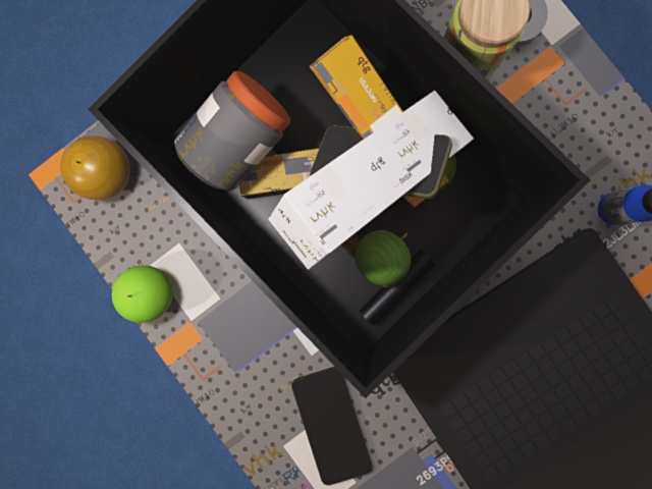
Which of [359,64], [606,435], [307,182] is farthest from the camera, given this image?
[606,435]

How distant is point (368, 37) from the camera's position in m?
0.62

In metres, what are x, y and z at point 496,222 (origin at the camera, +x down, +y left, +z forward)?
(-0.028, -0.220, 0.644)

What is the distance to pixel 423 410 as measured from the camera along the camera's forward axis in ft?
2.08

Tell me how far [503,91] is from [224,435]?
0.58 metres

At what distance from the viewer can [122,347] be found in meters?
1.61

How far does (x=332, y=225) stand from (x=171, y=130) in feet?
1.09

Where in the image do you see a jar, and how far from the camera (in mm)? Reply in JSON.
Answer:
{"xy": [231, 132], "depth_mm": 530}

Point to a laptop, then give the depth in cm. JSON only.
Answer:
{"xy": [544, 377], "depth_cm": 62.7}

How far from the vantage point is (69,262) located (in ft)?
5.33

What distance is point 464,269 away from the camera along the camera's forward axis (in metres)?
0.57

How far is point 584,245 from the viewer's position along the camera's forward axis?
0.63 metres

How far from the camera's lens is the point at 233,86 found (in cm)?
52.7

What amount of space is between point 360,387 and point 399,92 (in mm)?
385

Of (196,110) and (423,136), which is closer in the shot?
(423,136)

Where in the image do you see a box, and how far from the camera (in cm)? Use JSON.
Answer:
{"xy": [365, 179], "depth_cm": 46.4}

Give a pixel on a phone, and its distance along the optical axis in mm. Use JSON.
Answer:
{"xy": [331, 426], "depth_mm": 644}

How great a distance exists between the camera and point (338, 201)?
44.9cm

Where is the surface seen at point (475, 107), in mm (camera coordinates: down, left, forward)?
(-147, -160, 536)

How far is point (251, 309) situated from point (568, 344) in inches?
16.01

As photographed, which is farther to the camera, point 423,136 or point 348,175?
point 423,136
